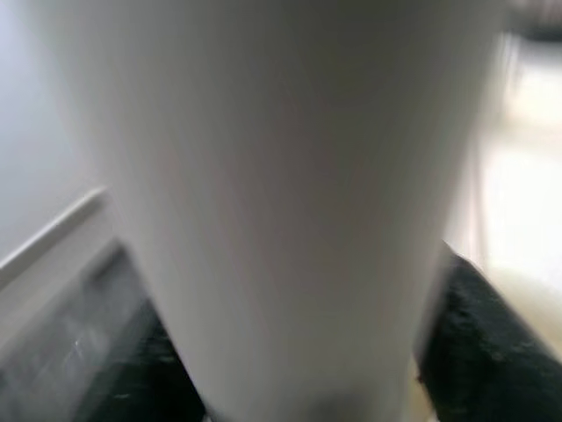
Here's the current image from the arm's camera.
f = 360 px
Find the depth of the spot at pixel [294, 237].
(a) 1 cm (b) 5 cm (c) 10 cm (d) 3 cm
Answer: (b)
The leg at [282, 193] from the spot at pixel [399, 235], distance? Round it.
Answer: 2 cm
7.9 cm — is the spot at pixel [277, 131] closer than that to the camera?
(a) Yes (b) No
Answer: (a)
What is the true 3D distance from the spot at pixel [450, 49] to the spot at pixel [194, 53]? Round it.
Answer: 3 cm
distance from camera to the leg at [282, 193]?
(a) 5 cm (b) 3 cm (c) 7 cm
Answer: (a)
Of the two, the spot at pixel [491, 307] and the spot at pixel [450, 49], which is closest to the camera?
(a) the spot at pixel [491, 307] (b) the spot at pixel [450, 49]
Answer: (b)
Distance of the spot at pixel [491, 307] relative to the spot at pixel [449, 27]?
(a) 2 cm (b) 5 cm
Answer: (b)
